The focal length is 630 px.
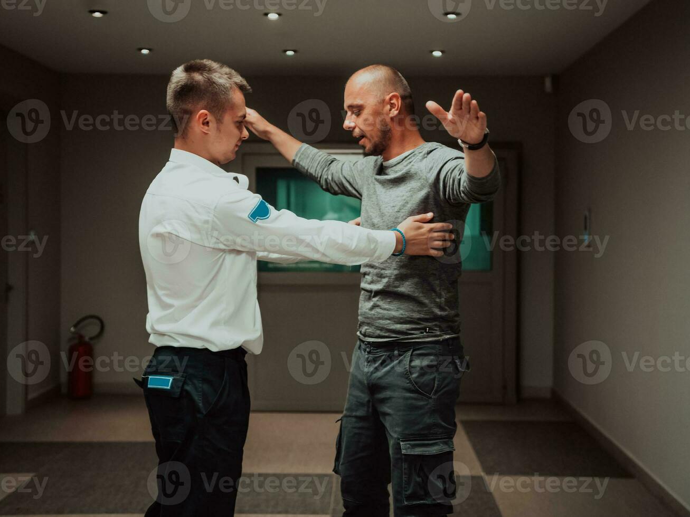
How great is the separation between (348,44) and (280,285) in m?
1.72

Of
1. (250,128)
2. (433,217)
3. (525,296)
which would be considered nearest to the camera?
(433,217)

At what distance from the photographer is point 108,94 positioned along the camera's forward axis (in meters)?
4.79

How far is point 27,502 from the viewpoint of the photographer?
112 inches

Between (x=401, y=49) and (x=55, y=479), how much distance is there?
10.3 feet

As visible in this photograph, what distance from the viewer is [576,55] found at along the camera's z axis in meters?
4.09

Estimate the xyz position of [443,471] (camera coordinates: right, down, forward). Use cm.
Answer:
(25, 55, 160)

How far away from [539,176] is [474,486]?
2572 millimetres

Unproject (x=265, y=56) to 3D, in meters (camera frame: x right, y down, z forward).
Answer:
(-0.53, -1.34, 4.16)

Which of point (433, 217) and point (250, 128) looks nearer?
point (433, 217)

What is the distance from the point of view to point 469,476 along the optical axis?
126 inches

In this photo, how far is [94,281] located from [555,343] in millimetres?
3556

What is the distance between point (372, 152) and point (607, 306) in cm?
240

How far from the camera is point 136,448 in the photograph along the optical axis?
359cm

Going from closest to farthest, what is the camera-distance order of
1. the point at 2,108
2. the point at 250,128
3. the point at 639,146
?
the point at 250,128, the point at 639,146, the point at 2,108

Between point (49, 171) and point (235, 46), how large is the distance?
180cm

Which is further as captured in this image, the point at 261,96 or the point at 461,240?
the point at 261,96

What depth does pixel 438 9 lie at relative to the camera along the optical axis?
10.5 feet

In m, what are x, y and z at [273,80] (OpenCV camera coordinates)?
(-0.54, -1.34, 4.72)

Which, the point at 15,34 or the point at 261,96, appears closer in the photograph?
the point at 15,34

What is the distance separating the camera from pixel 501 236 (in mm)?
4573

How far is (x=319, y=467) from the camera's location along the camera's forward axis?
3317mm

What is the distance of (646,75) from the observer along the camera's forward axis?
310 centimetres
